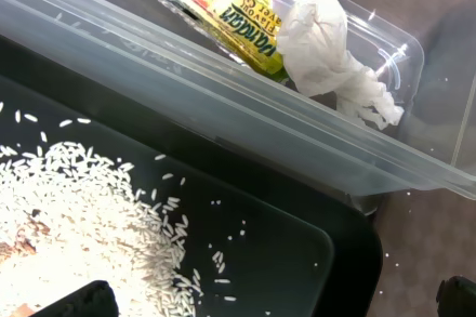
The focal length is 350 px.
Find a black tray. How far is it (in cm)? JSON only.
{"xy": [307, 232], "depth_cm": 21.5}
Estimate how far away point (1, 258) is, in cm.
17.5
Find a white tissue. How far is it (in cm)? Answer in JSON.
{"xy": [324, 69], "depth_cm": 18.8}
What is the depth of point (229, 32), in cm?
20.8
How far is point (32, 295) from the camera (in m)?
0.176
